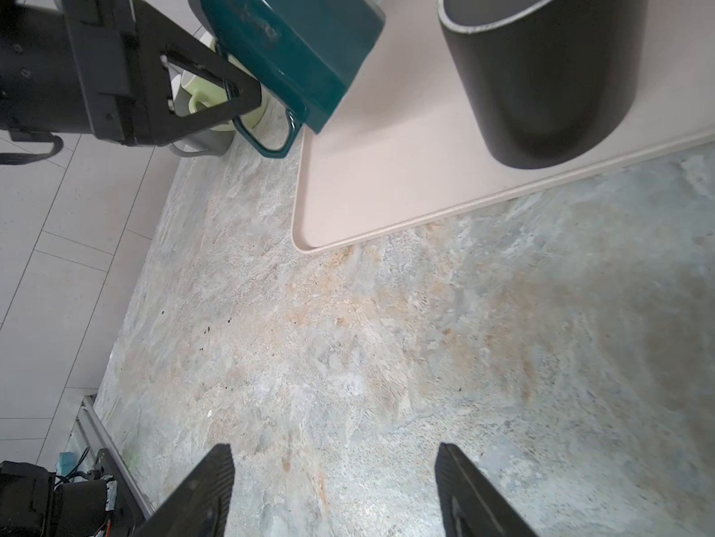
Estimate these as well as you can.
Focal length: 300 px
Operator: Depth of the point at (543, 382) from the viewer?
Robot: 17.3 cm
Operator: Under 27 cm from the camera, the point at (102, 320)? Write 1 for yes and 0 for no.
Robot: 0
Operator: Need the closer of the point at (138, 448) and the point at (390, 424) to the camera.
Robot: The point at (390, 424)
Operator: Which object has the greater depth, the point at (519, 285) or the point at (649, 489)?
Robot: The point at (519, 285)
